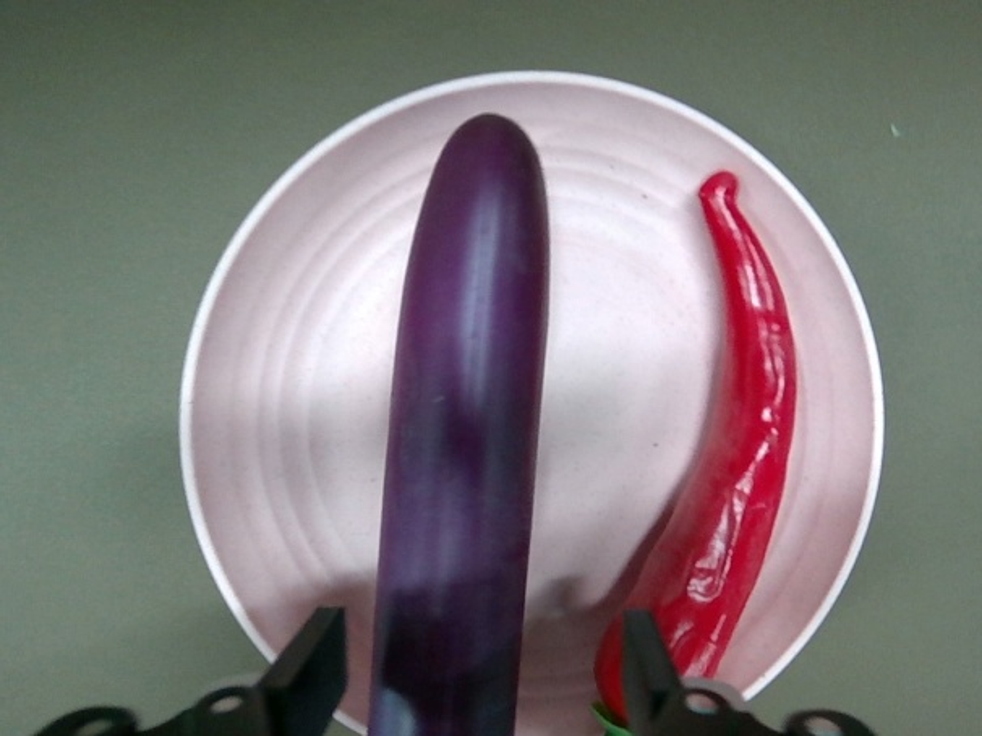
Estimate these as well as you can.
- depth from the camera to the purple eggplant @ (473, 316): 151 mm
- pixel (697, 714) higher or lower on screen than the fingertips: lower
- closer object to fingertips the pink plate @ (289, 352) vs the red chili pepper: the red chili pepper
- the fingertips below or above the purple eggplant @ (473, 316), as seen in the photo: below
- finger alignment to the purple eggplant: left 2 mm, up 82 mm
